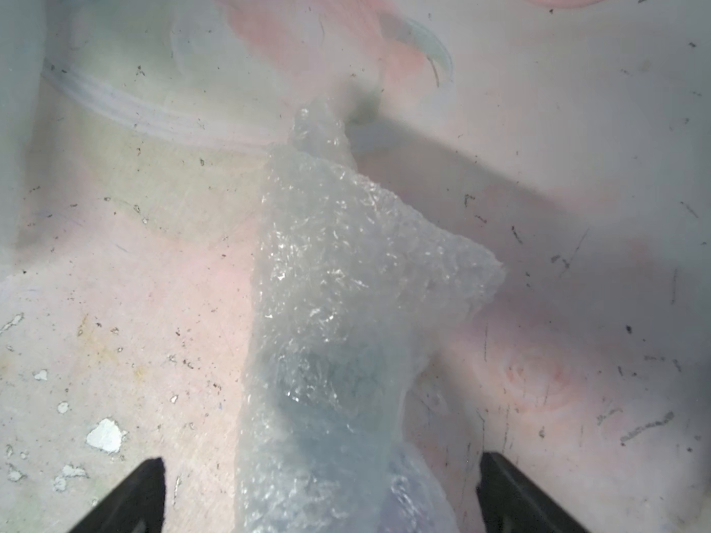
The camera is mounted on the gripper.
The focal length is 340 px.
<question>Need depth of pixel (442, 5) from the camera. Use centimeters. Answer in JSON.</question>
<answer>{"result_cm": 21.6}</answer>
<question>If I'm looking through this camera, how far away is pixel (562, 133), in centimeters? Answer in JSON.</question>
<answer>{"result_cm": 20.8}</answer>
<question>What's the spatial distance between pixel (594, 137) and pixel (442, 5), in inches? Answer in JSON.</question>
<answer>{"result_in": 4.4}</answer>
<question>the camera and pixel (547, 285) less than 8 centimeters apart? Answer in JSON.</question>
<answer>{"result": false}</answer>
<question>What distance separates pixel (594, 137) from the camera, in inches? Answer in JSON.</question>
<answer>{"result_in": 8.2}</answer>
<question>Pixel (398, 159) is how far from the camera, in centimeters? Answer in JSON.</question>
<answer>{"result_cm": 20.5}</answer>
